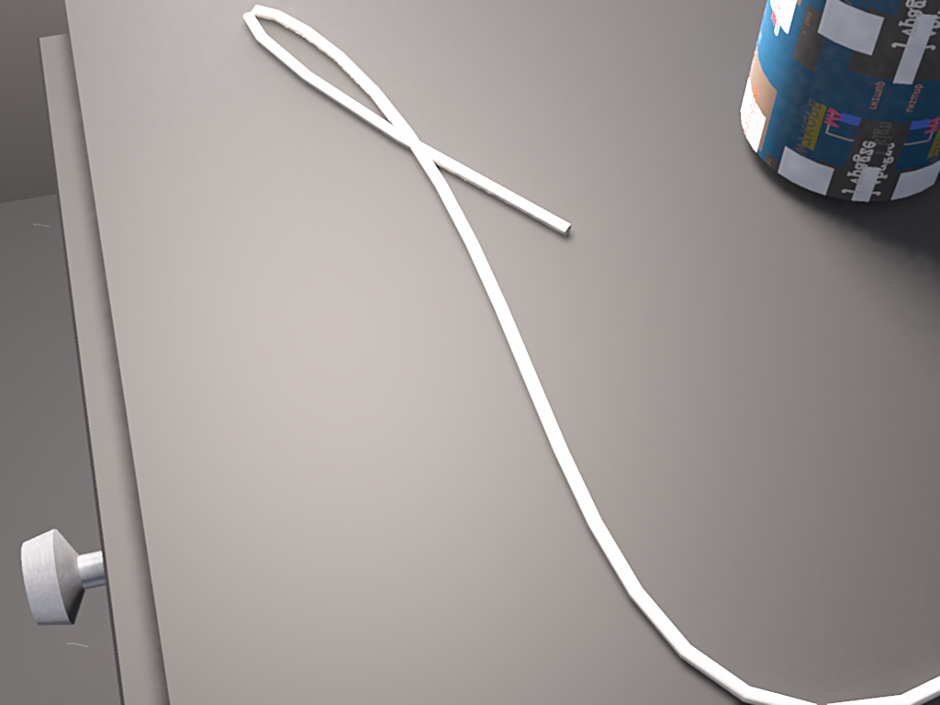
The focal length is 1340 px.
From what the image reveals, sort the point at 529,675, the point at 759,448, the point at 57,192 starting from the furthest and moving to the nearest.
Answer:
the point at 57,192 → the point at 759,448 → the point at 529,675

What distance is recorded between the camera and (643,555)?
30.4 cm

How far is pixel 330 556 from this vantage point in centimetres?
30.2

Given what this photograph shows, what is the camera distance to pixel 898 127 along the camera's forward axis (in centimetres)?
34.4

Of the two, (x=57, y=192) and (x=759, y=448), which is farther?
(x=57, y=192)

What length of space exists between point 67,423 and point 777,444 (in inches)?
31.20

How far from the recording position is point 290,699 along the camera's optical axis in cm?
28.1

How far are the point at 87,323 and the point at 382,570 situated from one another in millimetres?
117

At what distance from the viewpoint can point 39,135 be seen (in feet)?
3.640

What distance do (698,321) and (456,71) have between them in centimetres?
11.5

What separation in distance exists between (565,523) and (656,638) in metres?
0.034

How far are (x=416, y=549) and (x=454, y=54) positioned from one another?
17.1 centimetres

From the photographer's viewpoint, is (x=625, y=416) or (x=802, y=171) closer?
(x=625, y=416)

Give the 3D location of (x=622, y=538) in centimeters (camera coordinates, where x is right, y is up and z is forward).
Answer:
(3.5, -4.3, 30.6)

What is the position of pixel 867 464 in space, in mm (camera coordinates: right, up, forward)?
(95, -27, 320)

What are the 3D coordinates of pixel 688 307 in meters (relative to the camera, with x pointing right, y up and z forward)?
(0.057, 0.012, 0.349)

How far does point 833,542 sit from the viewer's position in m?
0.307

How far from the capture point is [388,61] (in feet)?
1.330

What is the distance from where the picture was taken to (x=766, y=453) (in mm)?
321

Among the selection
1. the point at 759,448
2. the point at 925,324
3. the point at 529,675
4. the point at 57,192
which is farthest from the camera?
the point at 57,192

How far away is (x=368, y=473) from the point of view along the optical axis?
31.5 cm

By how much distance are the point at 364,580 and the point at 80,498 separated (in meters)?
0.730
